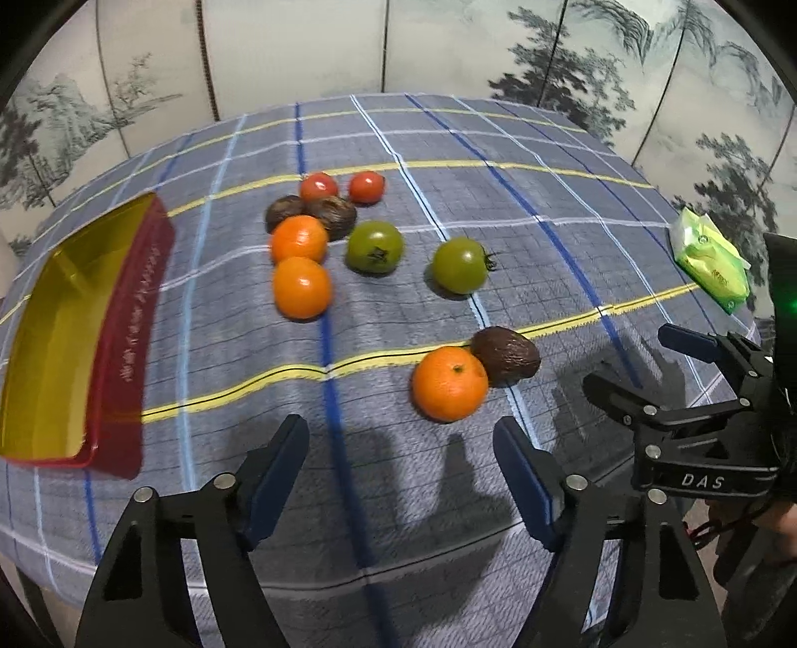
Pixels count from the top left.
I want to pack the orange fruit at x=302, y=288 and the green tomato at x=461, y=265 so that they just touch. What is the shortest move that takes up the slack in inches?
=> 2.5
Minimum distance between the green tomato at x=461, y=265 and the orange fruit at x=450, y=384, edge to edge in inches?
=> 1.9
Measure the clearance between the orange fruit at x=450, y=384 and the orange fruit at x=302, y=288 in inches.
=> 2.5
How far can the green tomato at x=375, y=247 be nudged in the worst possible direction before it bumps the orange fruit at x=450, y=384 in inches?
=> 2.8
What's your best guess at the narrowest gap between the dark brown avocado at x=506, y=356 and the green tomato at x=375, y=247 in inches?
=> 2.8
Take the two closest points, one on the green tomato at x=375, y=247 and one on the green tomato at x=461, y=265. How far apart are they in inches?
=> 0.8
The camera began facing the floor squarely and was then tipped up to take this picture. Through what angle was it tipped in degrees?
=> 33
